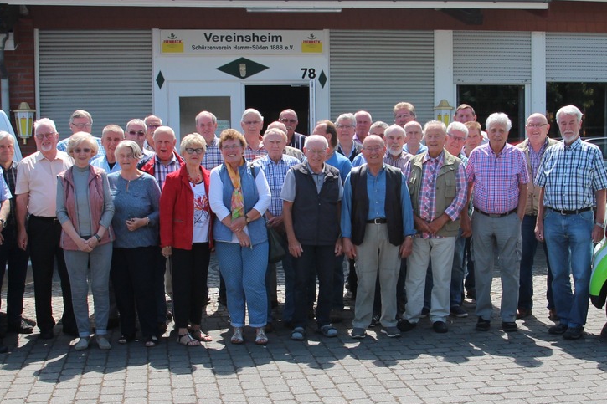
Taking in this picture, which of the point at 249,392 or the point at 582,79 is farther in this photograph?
the point at 582,79

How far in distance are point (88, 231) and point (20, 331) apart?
1.38m

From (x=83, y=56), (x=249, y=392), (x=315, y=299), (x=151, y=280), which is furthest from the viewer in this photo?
(x=83, y=56)

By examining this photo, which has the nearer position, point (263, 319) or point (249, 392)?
point (249, 392)

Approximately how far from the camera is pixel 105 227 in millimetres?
6347

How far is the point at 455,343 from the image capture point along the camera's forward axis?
6.70 meters

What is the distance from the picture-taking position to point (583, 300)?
6749 millimetres

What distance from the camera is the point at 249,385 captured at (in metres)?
5.58

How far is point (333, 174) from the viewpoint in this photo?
6780 mm

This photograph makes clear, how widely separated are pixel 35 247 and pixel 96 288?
0.70 metres

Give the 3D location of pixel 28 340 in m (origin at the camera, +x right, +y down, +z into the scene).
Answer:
(-2.38, 1.19, 6.82)

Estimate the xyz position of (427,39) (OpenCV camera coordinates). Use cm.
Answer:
(195, -256, 1232)

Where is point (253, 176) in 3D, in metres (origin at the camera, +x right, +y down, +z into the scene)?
(-0.42, -0.21, 6.61)

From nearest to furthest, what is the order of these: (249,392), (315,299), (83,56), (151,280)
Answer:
(249,392), (151,280), (315,299), (83,56)

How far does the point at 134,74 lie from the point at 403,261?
18.9ft

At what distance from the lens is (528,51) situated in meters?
12.8

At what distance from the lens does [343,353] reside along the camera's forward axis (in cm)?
640

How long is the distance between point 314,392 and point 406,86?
7.73 m

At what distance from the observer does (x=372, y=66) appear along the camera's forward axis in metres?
12.1

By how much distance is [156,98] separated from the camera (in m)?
11.4

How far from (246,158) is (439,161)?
70.6 inches

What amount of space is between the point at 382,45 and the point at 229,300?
660 cm

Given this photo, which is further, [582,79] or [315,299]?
[582,79]
